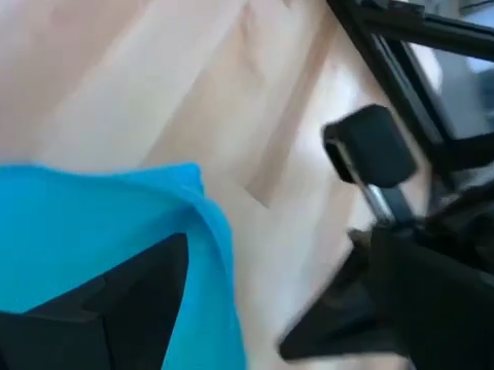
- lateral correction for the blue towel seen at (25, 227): 0.100m left
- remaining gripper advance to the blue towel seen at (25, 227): 0.023m
